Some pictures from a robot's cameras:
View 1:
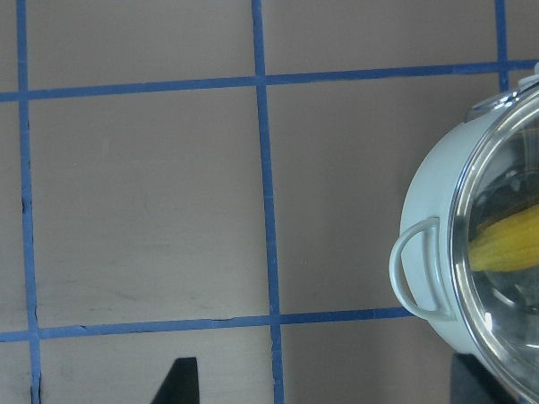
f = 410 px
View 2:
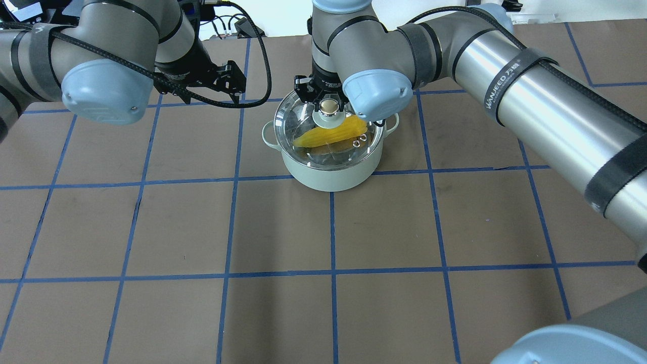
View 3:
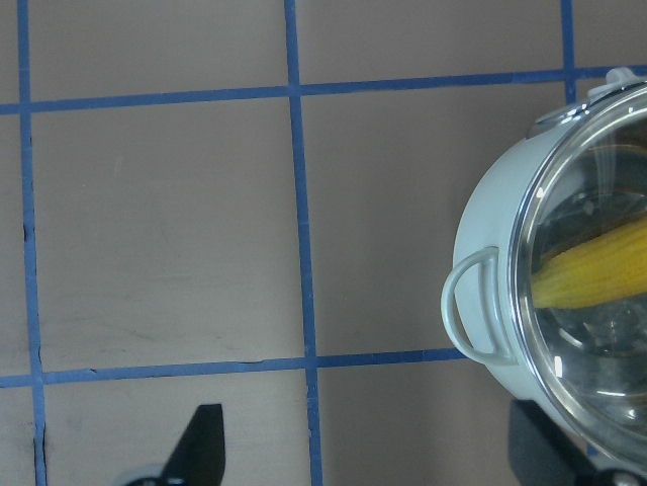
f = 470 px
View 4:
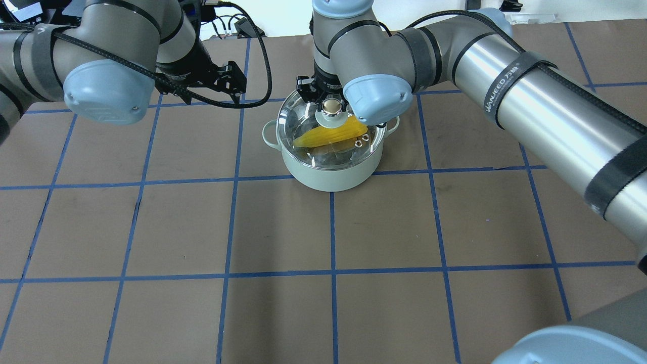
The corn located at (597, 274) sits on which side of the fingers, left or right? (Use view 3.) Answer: The corn located at (597, 274) is positioned to the gripper's right.
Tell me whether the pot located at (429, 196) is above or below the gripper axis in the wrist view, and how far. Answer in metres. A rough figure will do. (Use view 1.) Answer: In the wrist camera image, the vertical offset of the pot located at (429, 196) from the gripper's pointing line is 0.06m up.
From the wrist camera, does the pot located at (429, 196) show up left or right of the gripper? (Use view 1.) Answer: To line up with the pot located at (429, 196), the gripper must shift right.
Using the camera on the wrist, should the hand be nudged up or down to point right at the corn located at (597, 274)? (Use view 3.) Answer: In image space, the end effector points at the corn located at (597, 274) after moving up.
